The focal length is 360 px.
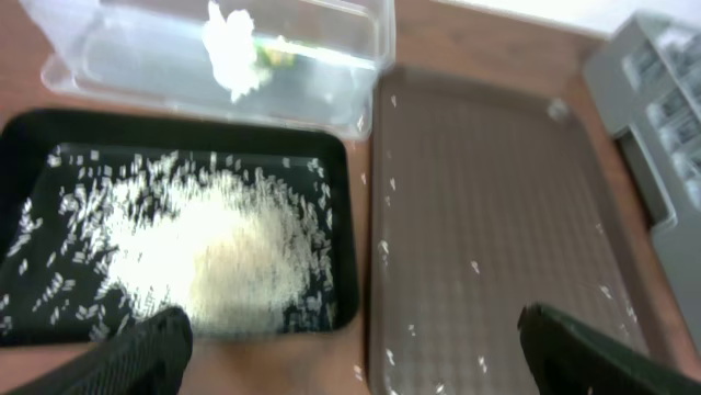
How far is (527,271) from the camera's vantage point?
14.11 inches

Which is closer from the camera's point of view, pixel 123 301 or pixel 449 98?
pixel 123 301

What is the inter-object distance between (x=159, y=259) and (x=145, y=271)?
0.52 inches

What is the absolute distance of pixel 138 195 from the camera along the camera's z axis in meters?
0.305

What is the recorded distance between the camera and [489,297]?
1.097 feet

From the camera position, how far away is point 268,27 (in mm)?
428

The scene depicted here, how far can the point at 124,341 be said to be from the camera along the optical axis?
70mm

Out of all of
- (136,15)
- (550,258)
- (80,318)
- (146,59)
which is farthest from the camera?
(550,258)

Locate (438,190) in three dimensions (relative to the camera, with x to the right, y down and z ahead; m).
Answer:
(0.092, -0.008, 0.385)

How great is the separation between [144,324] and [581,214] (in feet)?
1.516

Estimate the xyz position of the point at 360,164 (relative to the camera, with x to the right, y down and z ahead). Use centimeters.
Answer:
(0.8, -3.6, 38.0)

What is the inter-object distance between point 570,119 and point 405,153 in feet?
0.874

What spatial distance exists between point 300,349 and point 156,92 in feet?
0.949

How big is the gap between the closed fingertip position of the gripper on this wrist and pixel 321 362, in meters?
0.206

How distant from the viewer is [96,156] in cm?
31.5

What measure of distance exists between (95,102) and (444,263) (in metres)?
0.373

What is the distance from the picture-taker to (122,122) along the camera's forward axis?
1.003 ft

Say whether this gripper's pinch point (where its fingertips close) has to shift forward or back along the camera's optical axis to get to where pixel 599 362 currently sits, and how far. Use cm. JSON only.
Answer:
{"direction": "back", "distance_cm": 2.8}

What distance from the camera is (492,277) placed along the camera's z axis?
13.63 inches

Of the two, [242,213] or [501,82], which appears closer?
[242,213]

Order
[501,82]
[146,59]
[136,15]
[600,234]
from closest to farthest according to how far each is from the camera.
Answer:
[136,15] < [146,59] < [600,234] < [501,82]

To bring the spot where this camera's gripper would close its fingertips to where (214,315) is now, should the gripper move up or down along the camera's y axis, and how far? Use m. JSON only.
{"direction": "down", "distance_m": 0.056}

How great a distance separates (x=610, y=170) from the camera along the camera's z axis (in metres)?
0.471

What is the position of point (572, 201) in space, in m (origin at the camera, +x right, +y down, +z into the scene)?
(0.262, 0.004, 0.423)

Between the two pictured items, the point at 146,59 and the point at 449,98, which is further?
the point at 449,98

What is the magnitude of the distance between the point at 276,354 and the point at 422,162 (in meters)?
0.245

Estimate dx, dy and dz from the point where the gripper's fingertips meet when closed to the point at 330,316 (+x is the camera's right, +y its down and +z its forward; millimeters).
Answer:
(-18, 64, 197)
